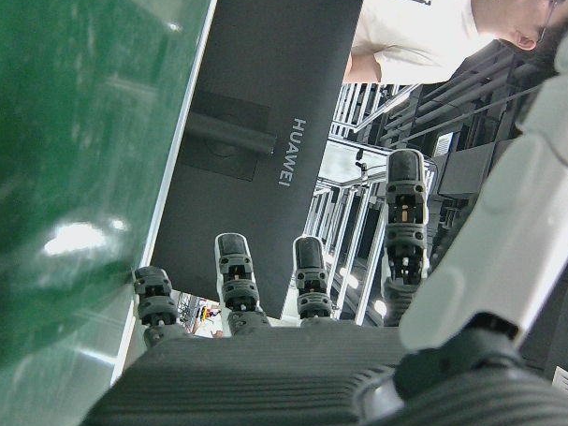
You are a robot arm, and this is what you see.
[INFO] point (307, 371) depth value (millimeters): 79
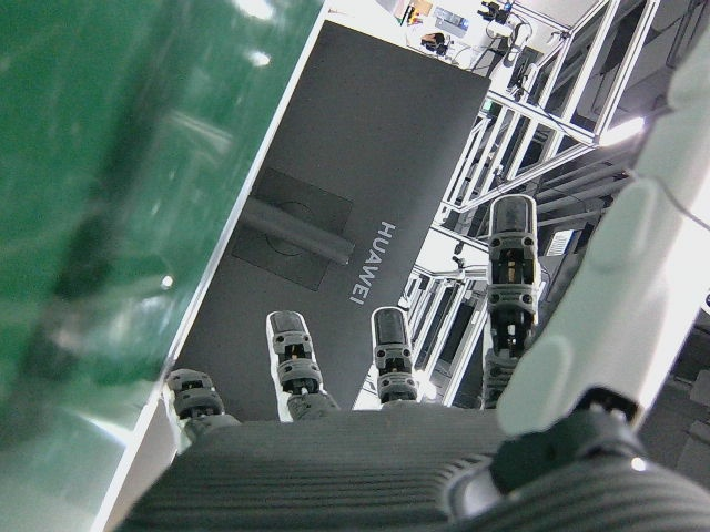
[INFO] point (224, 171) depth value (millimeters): 180
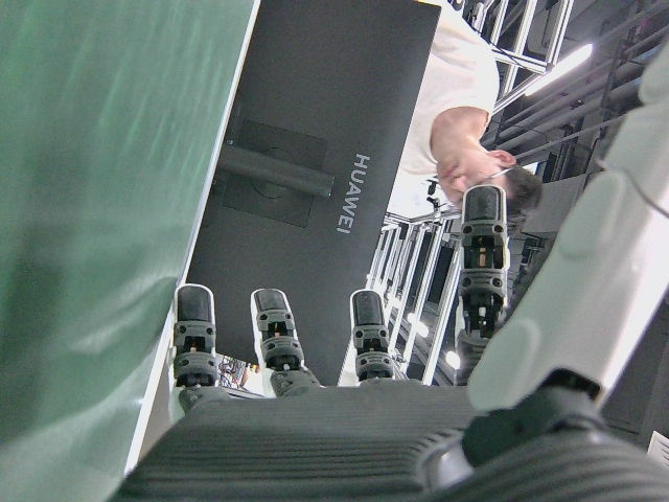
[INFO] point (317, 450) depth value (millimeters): 76
